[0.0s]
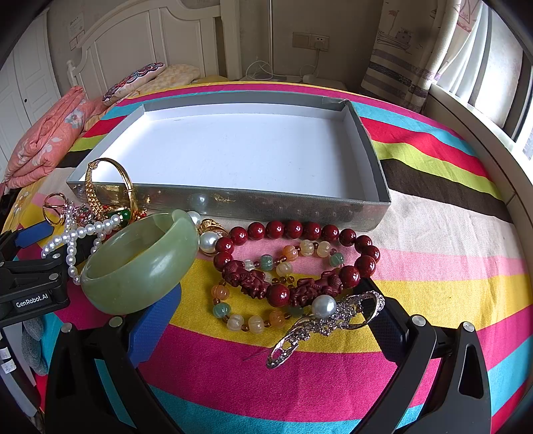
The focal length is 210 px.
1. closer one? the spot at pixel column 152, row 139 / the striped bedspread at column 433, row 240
The striped bedspread at column 433, row 240 is closer.
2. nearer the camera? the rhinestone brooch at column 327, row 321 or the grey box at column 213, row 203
It looks like the rhinestone brooch is nearer.
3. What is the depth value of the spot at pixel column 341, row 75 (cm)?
It's about 80.5 cm away.
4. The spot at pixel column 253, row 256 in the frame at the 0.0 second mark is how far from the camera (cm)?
Its depth is about 12.6 cm.
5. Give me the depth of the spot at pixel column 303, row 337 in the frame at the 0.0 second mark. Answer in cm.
8.6 cm from the camera.
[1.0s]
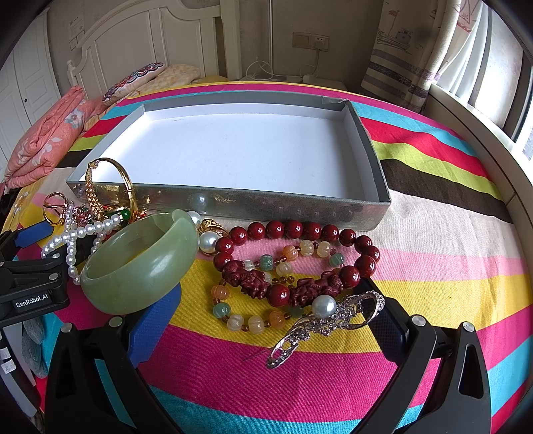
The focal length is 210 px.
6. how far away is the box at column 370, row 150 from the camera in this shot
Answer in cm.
Somewhere near 14.7 cm.
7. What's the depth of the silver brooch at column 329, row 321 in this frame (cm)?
Roughly 8.6 cm from the viewpoint.
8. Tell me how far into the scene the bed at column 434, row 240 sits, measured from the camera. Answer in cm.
12.8 cm from the camera.
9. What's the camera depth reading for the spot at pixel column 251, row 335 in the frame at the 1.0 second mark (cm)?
It's about 9.8 cm away.
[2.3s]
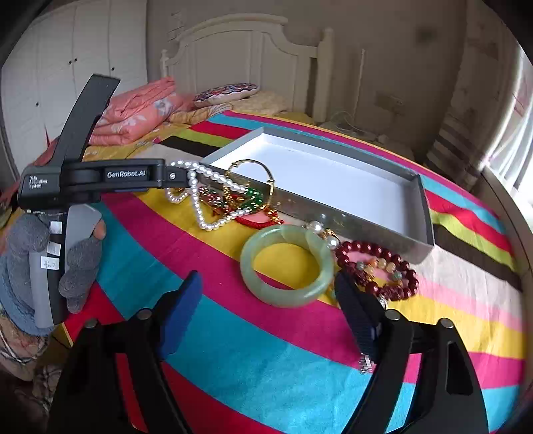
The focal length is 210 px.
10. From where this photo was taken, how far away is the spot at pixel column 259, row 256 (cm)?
Looks like 18.6 cm.
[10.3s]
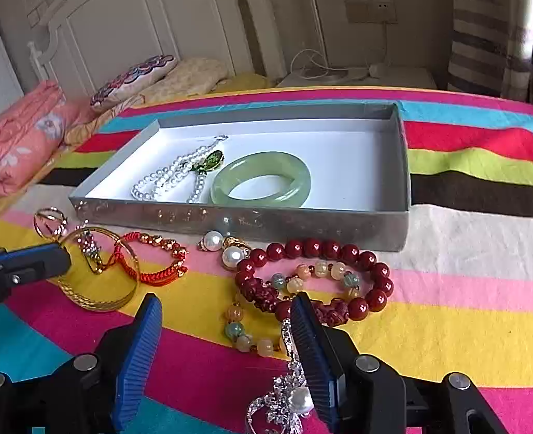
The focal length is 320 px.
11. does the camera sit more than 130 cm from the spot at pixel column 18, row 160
nope
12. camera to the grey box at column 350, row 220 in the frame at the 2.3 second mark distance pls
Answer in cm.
Looks like 18.9 cm.
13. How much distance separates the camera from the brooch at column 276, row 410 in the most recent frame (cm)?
The depth is 11.1 cm.
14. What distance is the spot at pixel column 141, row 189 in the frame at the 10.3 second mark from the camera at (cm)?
Somewhere near 30.5 cm.
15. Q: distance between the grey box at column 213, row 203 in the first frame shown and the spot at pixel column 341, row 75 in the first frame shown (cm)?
107.9 cm
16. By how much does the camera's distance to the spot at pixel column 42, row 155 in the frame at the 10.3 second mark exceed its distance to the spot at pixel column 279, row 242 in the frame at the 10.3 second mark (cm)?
Close to 77.1 cm.
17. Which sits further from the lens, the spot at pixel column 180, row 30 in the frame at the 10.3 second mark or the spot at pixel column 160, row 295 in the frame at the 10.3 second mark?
Looks like the spot at pixel column 180, row 30 in the frame at the 10.3 second mark.
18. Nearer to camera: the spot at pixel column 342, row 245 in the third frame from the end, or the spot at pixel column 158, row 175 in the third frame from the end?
The spot at pixel column 342, row 245 in the third frame from the end.
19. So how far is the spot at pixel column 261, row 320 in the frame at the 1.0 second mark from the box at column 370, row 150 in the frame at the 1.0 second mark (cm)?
14.8 cm
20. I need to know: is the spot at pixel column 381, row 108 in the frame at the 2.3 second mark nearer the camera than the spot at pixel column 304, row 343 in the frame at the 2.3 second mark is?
nope
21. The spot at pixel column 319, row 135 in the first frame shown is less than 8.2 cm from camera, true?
nope
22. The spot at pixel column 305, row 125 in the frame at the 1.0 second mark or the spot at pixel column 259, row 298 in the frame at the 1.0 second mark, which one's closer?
Pretty sure it's the spot at pixel column 259, row 298 in the frame at the 1.0 second mark.
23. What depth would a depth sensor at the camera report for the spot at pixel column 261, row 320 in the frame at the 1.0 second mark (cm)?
10.0 cm or so.
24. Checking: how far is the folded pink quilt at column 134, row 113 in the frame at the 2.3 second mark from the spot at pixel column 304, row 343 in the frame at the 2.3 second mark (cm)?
Looks like 119.0 cm.
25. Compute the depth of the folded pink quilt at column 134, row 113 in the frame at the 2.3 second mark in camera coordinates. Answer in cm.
80.3 cm or so.
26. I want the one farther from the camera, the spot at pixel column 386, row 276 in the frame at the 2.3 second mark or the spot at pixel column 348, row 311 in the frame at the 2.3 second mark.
the spot at pixel column 386, row 276 in the frame at the 2.3 second mark
